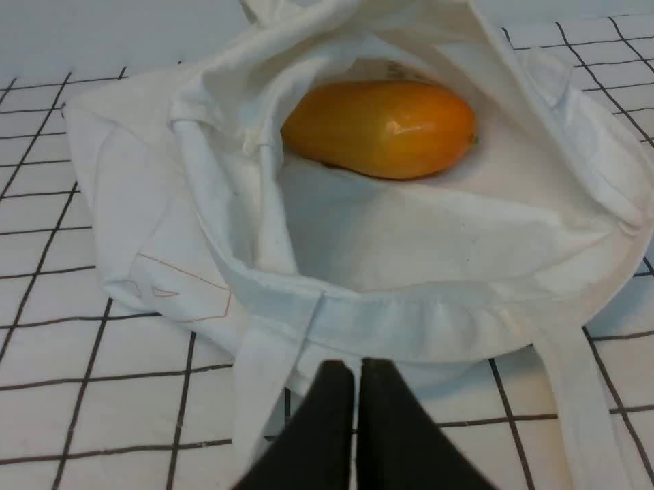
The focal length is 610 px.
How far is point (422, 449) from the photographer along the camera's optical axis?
0.082 meters

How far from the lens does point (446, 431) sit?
274 mm

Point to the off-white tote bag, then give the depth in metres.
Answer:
(434, 252), 0.345 metres

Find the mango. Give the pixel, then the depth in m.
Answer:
(381, 125), 0.368 m

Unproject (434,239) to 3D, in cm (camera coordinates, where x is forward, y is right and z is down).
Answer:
(35.4, 6.3, -0.3)

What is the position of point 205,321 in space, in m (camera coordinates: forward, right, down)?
(0.307, -0.060, 0.038)

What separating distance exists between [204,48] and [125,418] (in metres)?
0.391

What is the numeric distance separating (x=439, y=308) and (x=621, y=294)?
112 mm

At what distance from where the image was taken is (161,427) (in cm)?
28.8

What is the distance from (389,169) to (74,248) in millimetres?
204

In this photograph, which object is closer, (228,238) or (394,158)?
(228,238)

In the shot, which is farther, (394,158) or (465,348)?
(394,158)

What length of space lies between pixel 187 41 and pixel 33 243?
0.263 meters

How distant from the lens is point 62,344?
13.06 inches

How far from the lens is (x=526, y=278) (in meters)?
0.320

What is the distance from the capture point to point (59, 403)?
0.302 meters

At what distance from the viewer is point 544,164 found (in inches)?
14.25

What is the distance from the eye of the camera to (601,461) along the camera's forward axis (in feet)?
0.839
